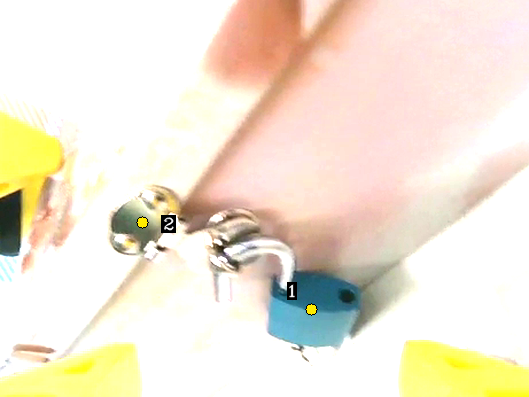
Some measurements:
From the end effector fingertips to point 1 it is 2.8cm.
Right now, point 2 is 4.0cm from the gripper tips.
